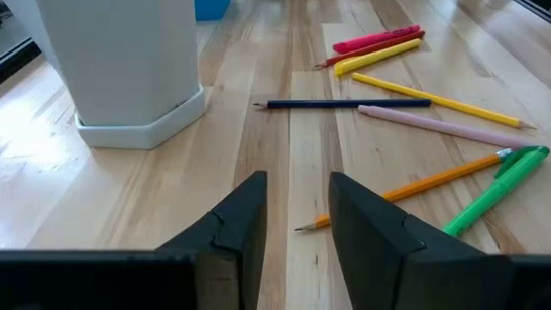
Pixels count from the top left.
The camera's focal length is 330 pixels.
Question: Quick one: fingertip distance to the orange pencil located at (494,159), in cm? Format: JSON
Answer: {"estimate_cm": 22.2}

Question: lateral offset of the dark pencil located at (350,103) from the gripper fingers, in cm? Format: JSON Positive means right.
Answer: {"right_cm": 6.7}

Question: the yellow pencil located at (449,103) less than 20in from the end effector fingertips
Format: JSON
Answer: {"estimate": true}

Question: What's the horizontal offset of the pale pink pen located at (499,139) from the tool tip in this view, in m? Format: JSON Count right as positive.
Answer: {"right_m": 0.182}

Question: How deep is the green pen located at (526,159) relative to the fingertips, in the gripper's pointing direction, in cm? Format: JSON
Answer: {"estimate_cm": 13.0}

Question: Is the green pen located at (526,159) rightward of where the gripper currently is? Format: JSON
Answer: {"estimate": true}

